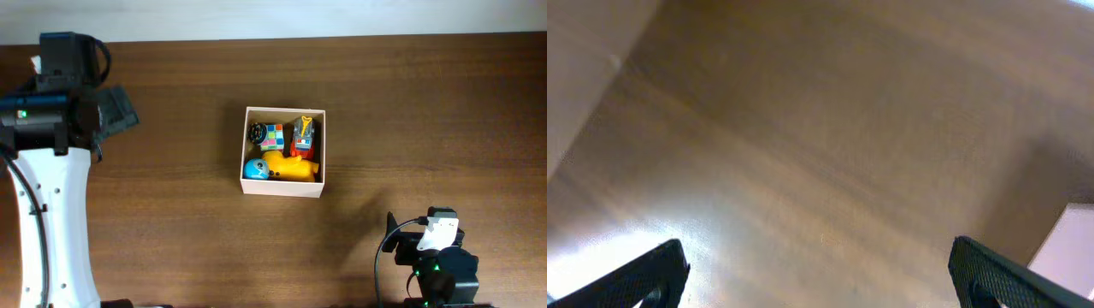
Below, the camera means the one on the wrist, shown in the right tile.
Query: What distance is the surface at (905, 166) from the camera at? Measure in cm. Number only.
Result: 40.8
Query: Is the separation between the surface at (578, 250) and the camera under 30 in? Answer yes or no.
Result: yes
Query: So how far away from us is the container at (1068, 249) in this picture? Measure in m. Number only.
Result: 0.327
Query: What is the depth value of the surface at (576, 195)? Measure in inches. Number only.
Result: 18.6
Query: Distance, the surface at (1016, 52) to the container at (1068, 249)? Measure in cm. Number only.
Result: 27.8
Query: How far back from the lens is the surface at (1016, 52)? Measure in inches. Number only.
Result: 16.2
